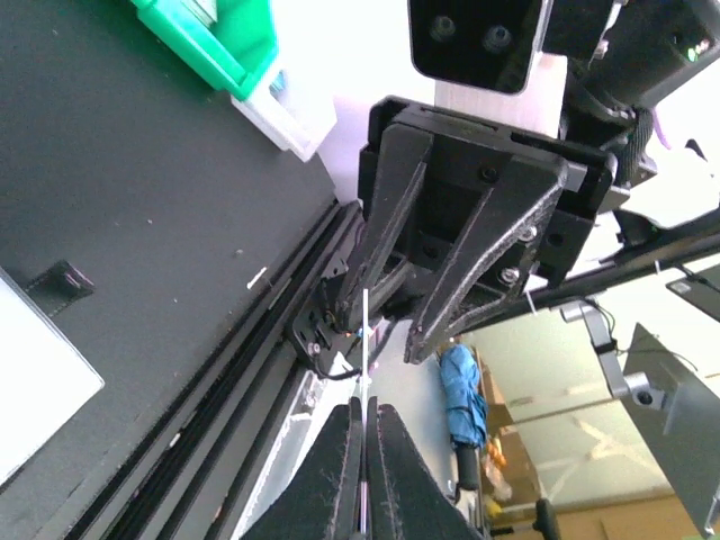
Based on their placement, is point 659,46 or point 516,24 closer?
point 516,24

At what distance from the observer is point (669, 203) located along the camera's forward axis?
389 millimetres

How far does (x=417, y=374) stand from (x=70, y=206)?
0.592m

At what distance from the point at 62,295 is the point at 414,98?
596mm

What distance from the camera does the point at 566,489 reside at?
4.116 metres

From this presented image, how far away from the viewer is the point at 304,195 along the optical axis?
585 mm

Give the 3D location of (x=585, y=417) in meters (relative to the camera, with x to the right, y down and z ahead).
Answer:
(1.986, 1.279, 3.868)

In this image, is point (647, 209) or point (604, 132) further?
point (647, 209)

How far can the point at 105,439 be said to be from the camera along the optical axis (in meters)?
0.235

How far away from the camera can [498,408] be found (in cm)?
395.4

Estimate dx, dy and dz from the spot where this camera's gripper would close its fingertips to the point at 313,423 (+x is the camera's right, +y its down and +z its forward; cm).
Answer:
(-4.5, 10.7, 31.4)

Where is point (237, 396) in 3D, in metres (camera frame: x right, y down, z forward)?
(-0.095, 0.095, 0.340)

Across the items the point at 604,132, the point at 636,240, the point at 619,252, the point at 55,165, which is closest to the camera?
the point at 604,132

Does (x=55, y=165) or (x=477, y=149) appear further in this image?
(x=55, y=165)

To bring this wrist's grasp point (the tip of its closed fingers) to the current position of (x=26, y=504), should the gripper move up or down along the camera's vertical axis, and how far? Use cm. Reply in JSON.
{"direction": "down", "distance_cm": 6.9}

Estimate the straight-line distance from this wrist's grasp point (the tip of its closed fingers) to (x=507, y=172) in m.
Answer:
0.102

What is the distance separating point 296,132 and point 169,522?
42.2 centimetres

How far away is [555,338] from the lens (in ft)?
11.877

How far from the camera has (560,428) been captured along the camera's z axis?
12.984ft

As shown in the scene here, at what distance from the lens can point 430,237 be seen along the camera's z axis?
197 millimetres

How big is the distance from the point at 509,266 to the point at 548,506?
4238 millimetres

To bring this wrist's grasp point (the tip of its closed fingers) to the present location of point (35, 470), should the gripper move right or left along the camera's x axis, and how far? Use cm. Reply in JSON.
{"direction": "left", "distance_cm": 15.0}

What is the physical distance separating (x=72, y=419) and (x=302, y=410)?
20.7cm

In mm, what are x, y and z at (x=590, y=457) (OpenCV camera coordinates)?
(2079, 1670, 3964)

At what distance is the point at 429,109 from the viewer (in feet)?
0.618

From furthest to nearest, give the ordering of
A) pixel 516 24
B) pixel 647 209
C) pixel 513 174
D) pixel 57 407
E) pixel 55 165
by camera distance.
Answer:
1. pixel 647 209
2. pixel 55 165
3. pixel 57 407
4. pixel 513 174
5. pixel 516 24

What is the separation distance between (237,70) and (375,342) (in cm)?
37.1
